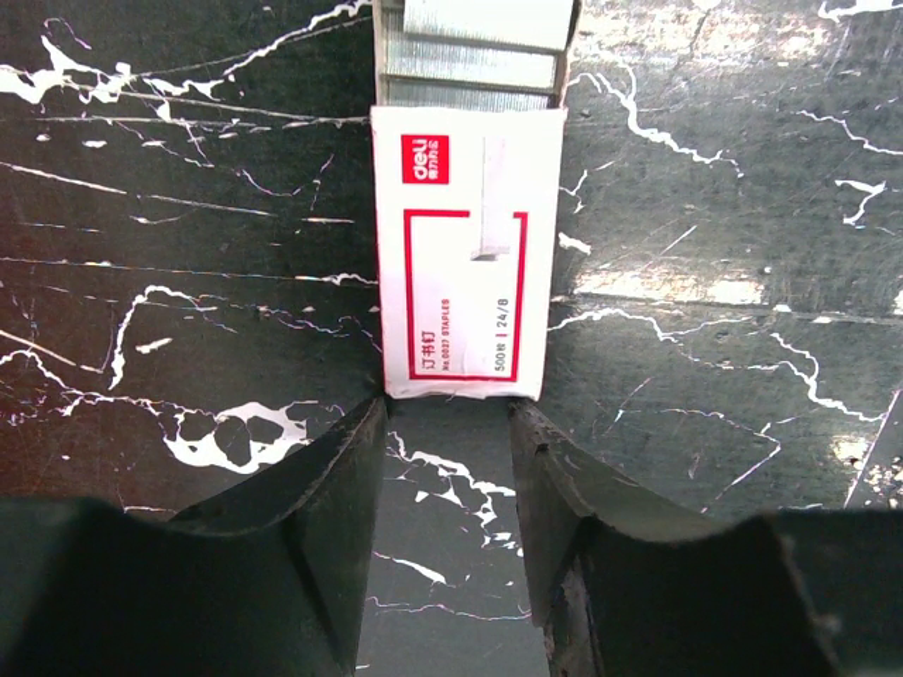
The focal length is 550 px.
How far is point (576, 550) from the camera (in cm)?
7.8
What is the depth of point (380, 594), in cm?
18.7
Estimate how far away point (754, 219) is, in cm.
12.6
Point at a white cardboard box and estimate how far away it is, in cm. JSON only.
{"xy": [466, 177], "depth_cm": 11.4}
